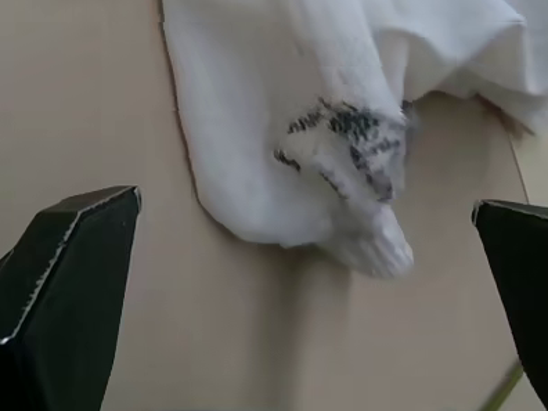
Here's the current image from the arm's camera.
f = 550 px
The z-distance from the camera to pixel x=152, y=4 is 14.4 cm.
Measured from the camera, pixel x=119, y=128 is 13.1 cm away.
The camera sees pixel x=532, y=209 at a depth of 8.8 cm.
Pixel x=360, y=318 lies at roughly 19.0 cm from the camera.
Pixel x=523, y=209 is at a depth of 8.9 cm.
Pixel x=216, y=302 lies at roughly 14.6 cm from the camera.
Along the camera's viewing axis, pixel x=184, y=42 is 14.0 cm out.
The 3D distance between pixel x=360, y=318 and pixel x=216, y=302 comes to 6.4 cm.
